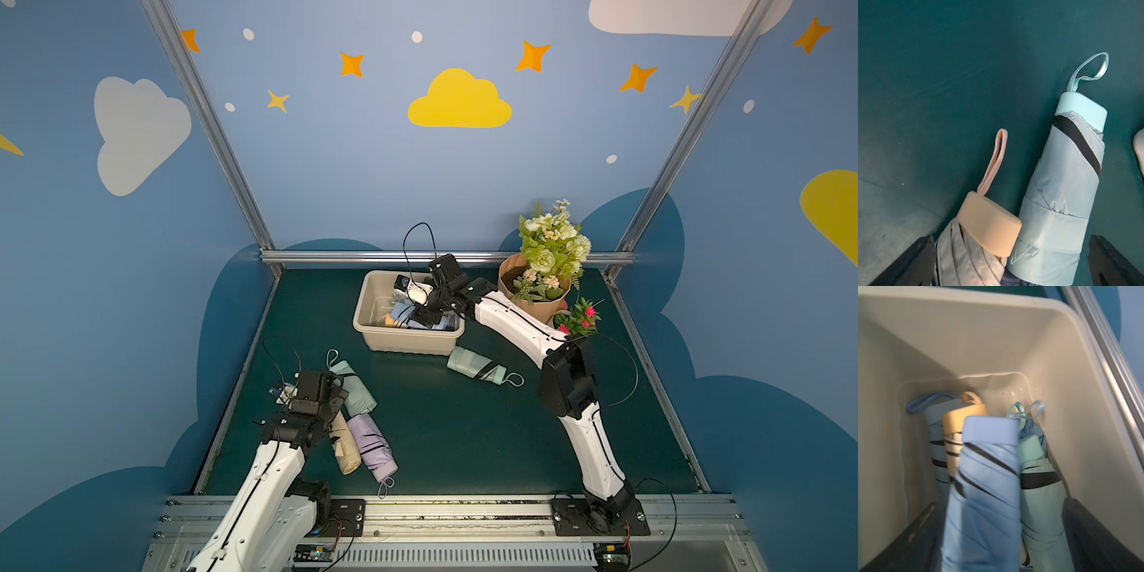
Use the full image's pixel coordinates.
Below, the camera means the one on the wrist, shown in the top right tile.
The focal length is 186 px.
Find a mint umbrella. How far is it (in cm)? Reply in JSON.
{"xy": [1062, 184], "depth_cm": 15.2}
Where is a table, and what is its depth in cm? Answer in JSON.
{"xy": [893, 69], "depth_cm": 13.1}
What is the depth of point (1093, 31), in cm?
20.7
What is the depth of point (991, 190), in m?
0.163
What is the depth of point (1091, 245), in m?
0.087
